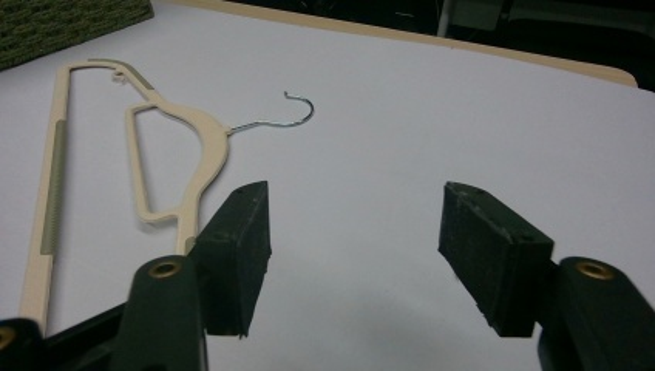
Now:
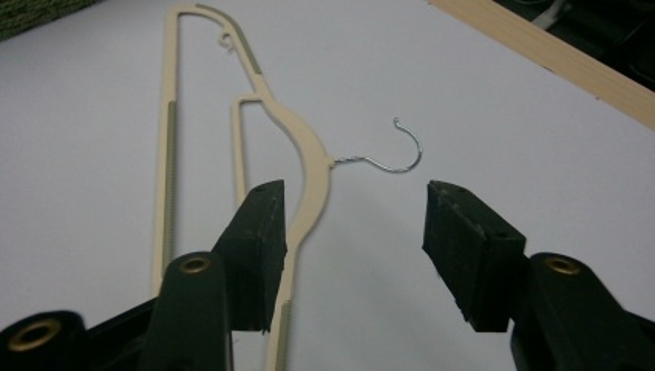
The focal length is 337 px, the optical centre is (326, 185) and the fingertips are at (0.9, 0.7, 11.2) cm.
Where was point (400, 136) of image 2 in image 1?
[292, 102]
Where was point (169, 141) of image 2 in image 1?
[57, 150]
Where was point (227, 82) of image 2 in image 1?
[121, 102]
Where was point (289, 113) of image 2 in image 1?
[183, 108]
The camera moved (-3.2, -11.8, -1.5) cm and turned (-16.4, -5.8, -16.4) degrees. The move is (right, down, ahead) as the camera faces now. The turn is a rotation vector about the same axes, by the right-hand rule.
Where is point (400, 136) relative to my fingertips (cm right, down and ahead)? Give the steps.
Match in image 1: (292, 102)
Lens distortion: small
Corrected for the turn = (292, 102) rotated by (16.4, 5.8, 16.4) degrees = (367, -12)
Parallax in y = -12 - 136 = -148 px
Pixels from centre = -12 - 185 = -197 px
Depth = (focal length · move down - pixels from centre · move ahead) / parallax = (337 · (-11.8) - (-197) · (-1.5)) / (-148) = (-3976.6 - 295.5) / (-148) = -4272.1 / (-148) = 28.9 cm
Right of the camera = (x - centre x) · depth / focal length = (400 - 326) · 28.9 / 337 = 6.3 cm
Down from the camera = (y - centre y) · depth / focal length = (136 - 185) · 28.9 / 337 = -4.2 cm
From the fingertips = (right, down, depth) - fingertips = (6.3, -4.2, 28.9) - (0.9, 0.7, 11.2) = (5.4, -4.9, 17.7) cm
Would the fingertips close on that exact spot? no
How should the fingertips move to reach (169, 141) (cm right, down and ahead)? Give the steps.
Match in image 1: (57, 150)
Lens distortion: small
Corrected for the turn = (57, 150) rotated by (16.4, 5.8, 16.4) degrees = (119, -21)
Parallax in y = -21 - 141 = -162 px
Pixels from centre = -21 - 185 = -206 px
Depth = (focal length · move down - pixels from centre · move ahead) / parallax = (337 · (-11.8) - (-206) · (-1.5)) / (-162) = (-3976.6 - 309) / (-162) = -4285.6 / (-162) = 26.5 cm
Right of the camera ≈ -12.5 cm
Down from the camera ≈ -3.5 cm
From the fingertips = (right, down, depth) - fingertips = (-12.5, -3.5, 26.5) - (0.9, 0.7, 11.2) = (-13.4, -4.2, 15.3) cm
Would the fingertips close on that exact spot? no
